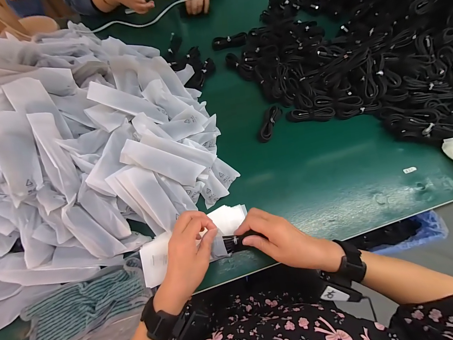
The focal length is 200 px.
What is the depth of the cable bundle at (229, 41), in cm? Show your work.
Opposite edges: (211, 45), (246, 38)
True size ≈ 11.3 cm
Size in the image = √((246 − 211)² + (45 − 38)²) = 36 px
Depth = focal length × true size / size in the image = 200 × 11.3 / 36 = 62.8 cm
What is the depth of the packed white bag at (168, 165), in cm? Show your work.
Opposite edges: (122, 148), (197, 176)
True size ≈ 15.8 cm
Size in the image = √((197 − 122)² + (176 − 148)²) = 80 px
Depth = focal length × true size / size in the image = 200 × 15.8 / 80 = 39.5 cm
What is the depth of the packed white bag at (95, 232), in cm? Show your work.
Opposite edges: (62, 208), (115, 255)
True size ≈ 12.7 cm
Size in the image = √((115 − 62)² + (255 − 208)²) = 71 px
Depth = focal length × true size / size in the image = 200 × 12.7 / 71 = 35.8 cm
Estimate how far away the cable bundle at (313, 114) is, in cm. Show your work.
Opposite edges: (286, 116), (335, 113)
True size ≈ 12.6 cm
Size in the image = √((335 − 286)² + (116 − 113)²) = 49 px
Depth = focal length × true size / size in the image = 200 × 12.6 / 49 = 51.4 cm
